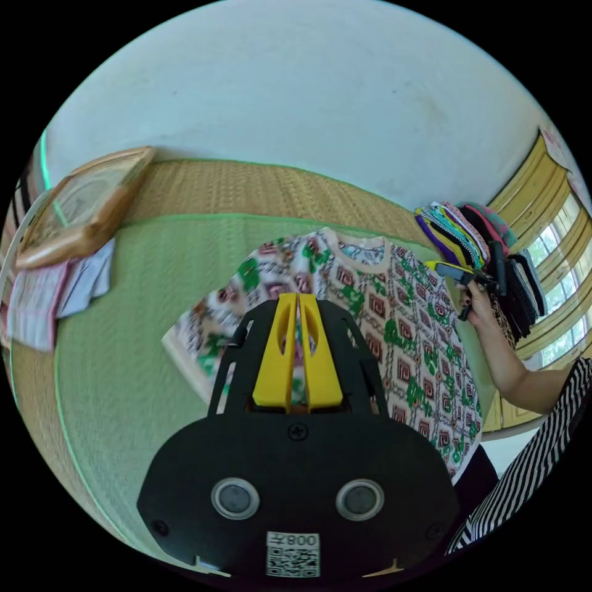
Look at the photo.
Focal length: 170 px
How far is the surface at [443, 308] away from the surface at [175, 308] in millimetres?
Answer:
~771 millimeters.
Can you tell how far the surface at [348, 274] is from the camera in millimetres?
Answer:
~381 millimeters.
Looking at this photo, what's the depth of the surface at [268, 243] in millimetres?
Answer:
~333 millimeters.
